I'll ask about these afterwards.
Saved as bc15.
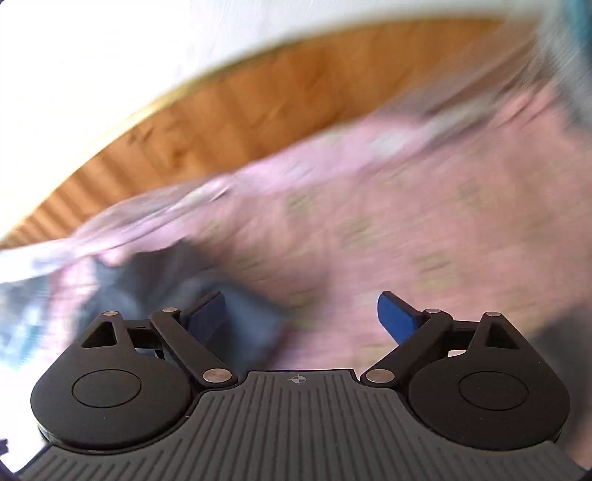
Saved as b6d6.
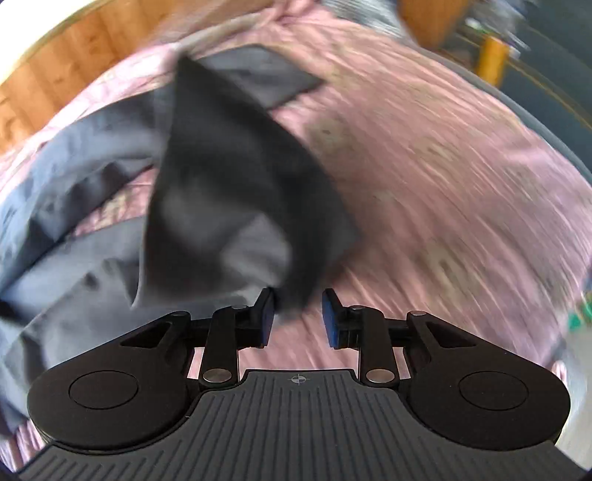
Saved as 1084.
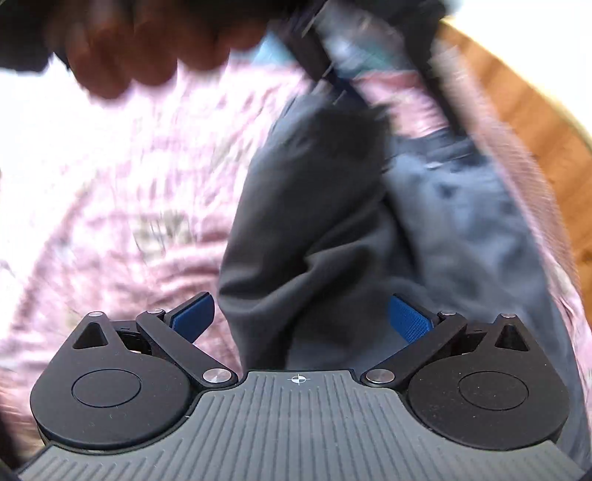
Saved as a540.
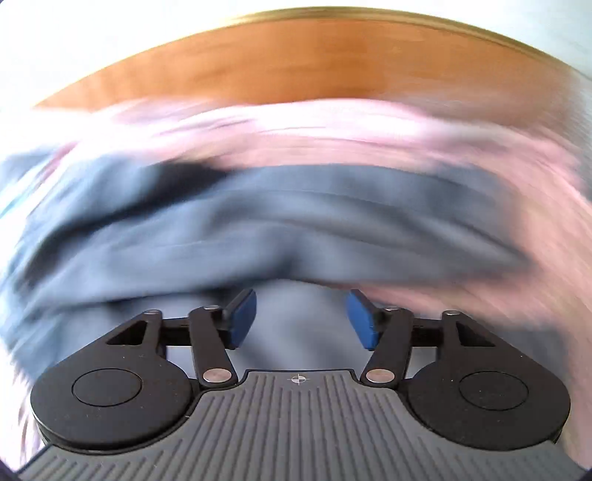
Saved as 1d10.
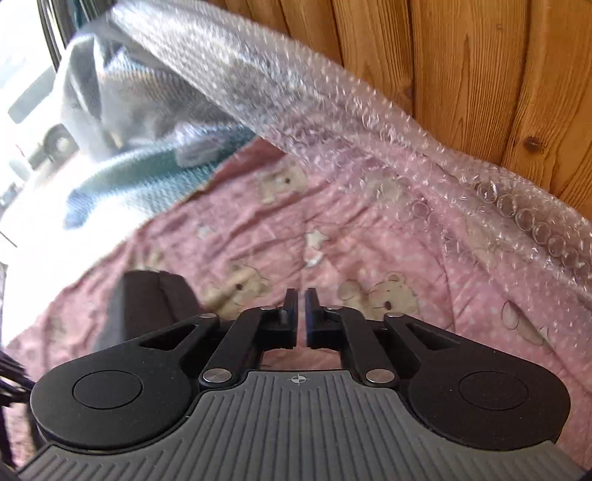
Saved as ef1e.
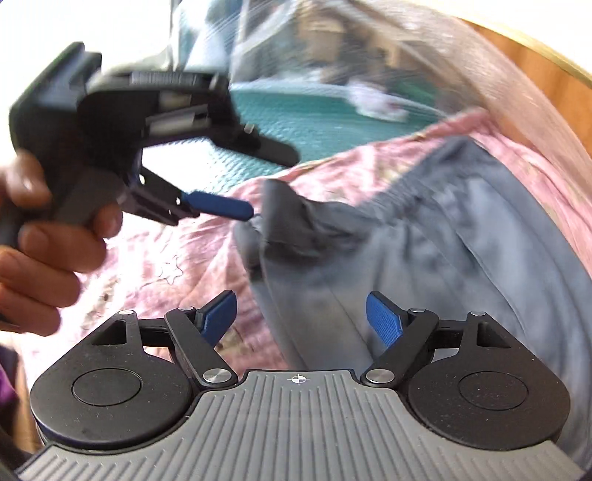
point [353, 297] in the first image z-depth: 11 in
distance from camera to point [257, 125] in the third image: 14 in
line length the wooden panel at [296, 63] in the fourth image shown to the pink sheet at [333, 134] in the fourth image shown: 6 in
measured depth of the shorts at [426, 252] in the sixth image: 10 in
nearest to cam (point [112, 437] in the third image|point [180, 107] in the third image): Point [112, 437] in the third image
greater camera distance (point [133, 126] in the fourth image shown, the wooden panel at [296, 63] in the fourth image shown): Point [133, 126] in the fourth image shown
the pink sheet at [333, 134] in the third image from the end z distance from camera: 18 in
